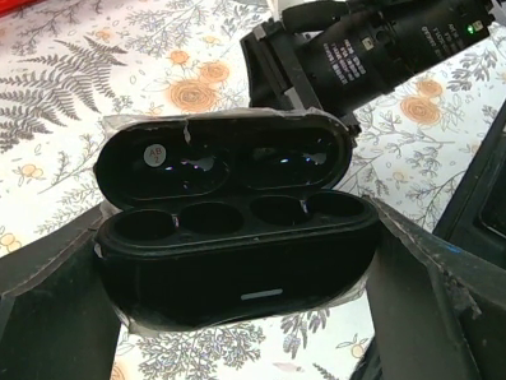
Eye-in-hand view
Q1. Compared to 8.4 cm, is the black oval charging case at <230, 231> wider?
A1. No.

Q2. Please report the distance between the lens and the black oval charging case at <230, 231>. I need it in centimeters. Digits only.
A2. 11.3

